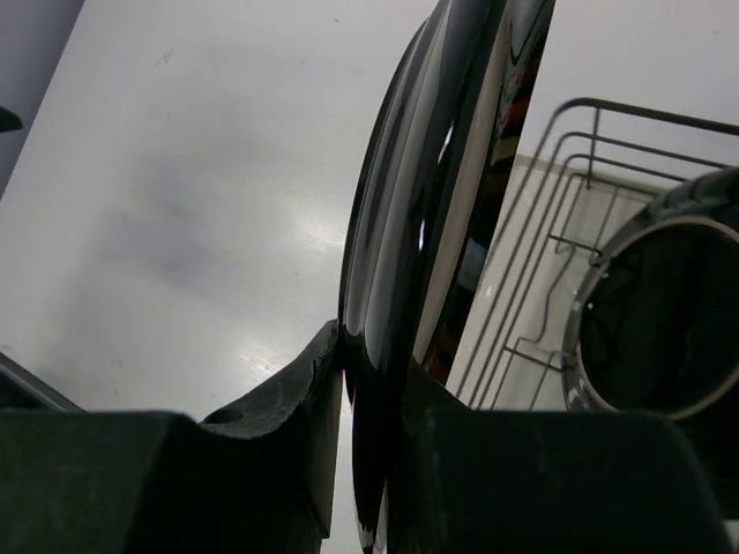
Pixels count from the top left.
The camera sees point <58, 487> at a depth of 3.1cm.
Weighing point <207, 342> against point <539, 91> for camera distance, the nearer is point <539, 91>.
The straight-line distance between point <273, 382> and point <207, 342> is 52.4cm.
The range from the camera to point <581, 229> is 41.8cm.
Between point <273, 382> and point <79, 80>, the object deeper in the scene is point <79, 80>.
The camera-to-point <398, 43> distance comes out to 55.3cm.
